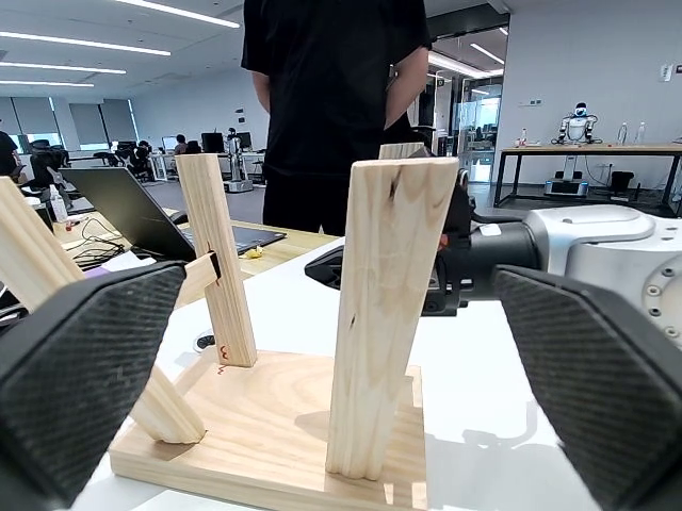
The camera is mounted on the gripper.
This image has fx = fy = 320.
The depth of the spot at (x=148, y=444) is 24cm.
The actual distance between the spot at (x=272, y=461) and the spot at (x=487, y=249) is close to 20cm.
Of the spot at (x=447, y=414) and the spot at (x=327, y=272), the more remote from the camera is the spot at (x=447, y=414).
For the spot at (x=140, y=344) versus the spot at (x=272, y=461), the deeper object is the spot at (x=272, y=461).
Measured from the camera, the spot at (x=482, y=256) is 19cm away.
